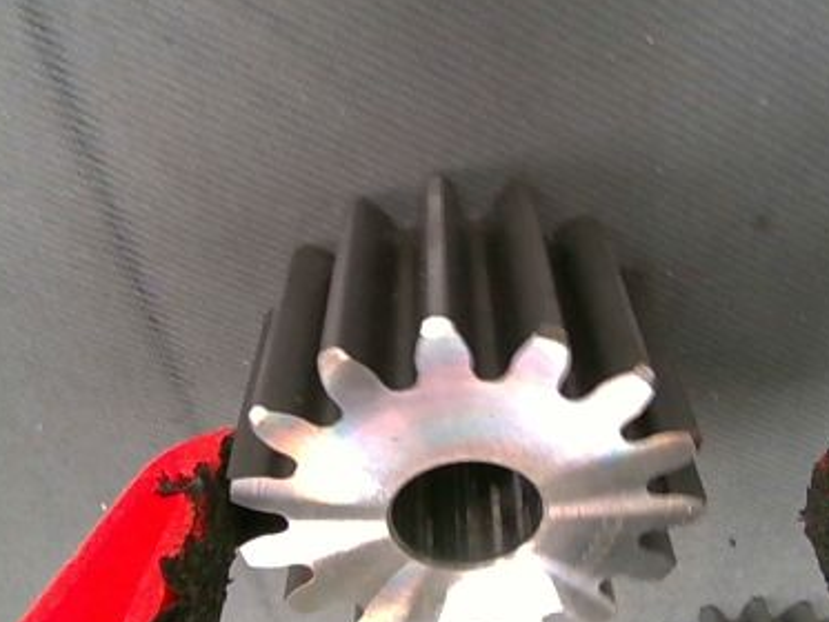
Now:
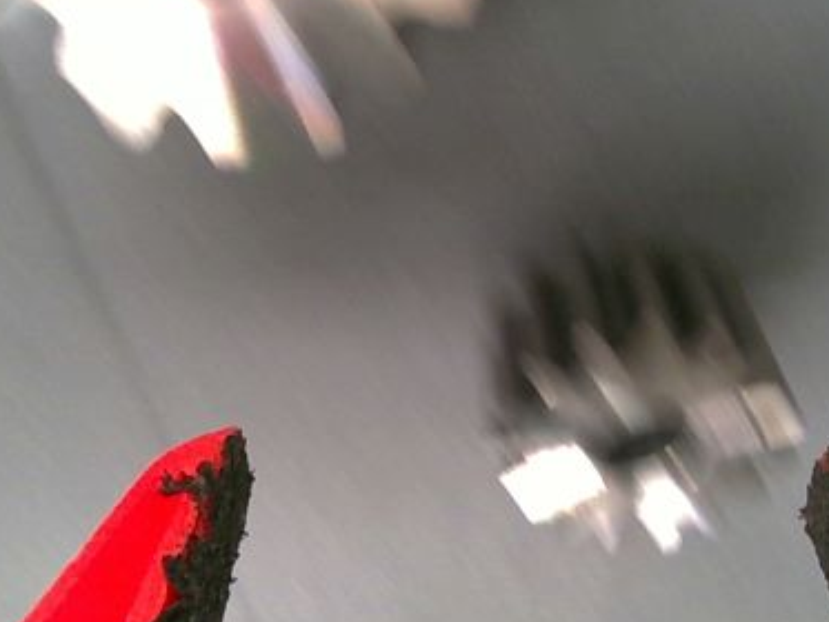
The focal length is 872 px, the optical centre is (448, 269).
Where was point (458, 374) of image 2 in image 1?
out of view
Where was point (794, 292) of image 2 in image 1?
out of view
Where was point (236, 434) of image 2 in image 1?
on the gripper
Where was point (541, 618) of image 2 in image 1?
out of view
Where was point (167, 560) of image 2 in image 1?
on the gripper
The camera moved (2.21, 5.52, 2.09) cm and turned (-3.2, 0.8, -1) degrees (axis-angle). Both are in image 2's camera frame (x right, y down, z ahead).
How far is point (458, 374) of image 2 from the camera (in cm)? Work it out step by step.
Match in image 1: out of view, so can't triangulate
Depth by eye ~ 15.0 cm
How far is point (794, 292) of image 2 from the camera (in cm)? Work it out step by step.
Match in image 1: out of view, so can't triangulate
Depth by eye ~ 14.0 cm
